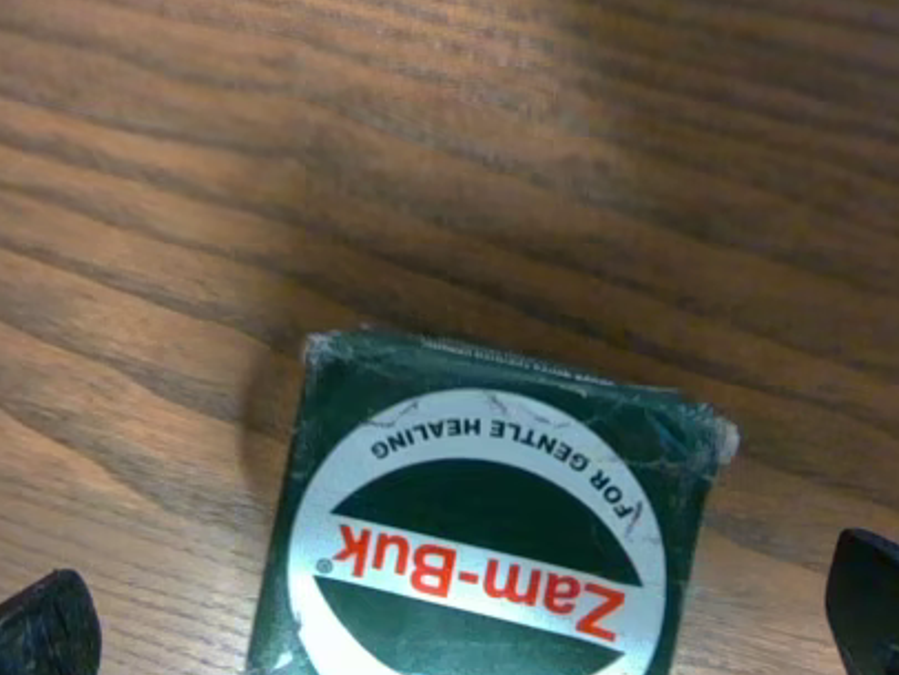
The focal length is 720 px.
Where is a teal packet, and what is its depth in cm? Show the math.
Pixel: (499, 479)
Endpoints: (278, 522), (683, 598)
Size in the image = √((683 − 278)² + (598 − 522)²) = 412 px
Physical size ≈ 6.0 cm
Distance = focal length × physical size ÷ size in the image = 720 × 6.0 ÷ 412 = 10.5 cm
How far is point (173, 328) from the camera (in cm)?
13.7
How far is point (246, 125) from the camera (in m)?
0.136
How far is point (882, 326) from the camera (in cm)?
12.3
